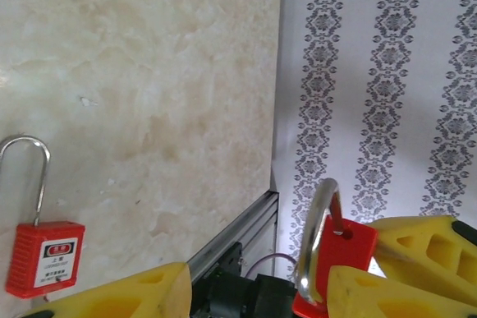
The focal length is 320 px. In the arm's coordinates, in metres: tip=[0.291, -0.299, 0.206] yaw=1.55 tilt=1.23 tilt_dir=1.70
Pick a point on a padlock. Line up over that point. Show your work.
Padlock: pixel (48, 247)
Where the gripper would land: left of the picture
Error right in the picture ≈ 0.050 m
Error up in the picture ≈ -0.060 m
Picture right, in the arm's axes = (cos(yaw), sin(yaw)) = (cos(1.55), sin(1.55)) = (0.021, 1.000)
Picture up, in the arm's axes = (-sin(yaw), cos(yaw)) = (-1.000, 0.021)
Move = error right * picture right + error up * picture up = 0.050 * (0.021, 1.000) + (-0.060) * (-1.000, 0.021) = (0.061, 0.049) m
Goal = tip + move = (0.291, -0.299) + (0.061, 0.049) = (0.352, -0.250) m
Length of the move = sqrt(0.061^2 + 0.049^2) = 0.078 m
Already lined up (within 0.02 m)? 0.078 >= 0.02, so no
